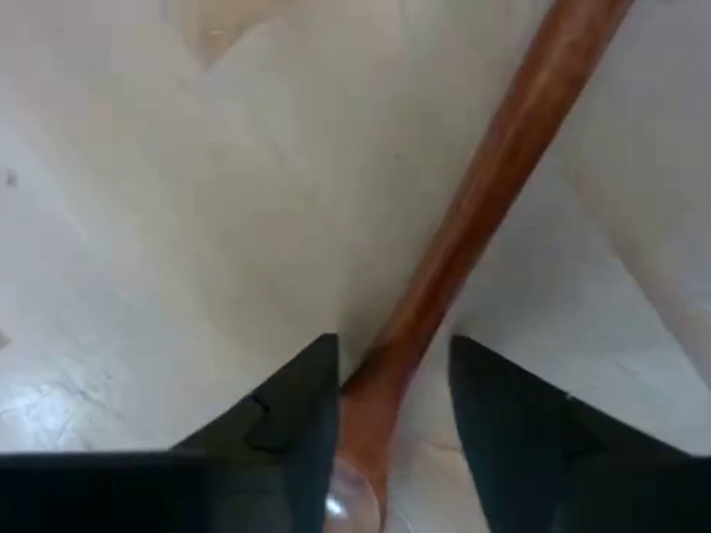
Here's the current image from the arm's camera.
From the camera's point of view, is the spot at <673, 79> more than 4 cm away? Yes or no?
Yes.
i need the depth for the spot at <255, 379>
10.8 cm.
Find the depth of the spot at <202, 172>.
9.6 cm.
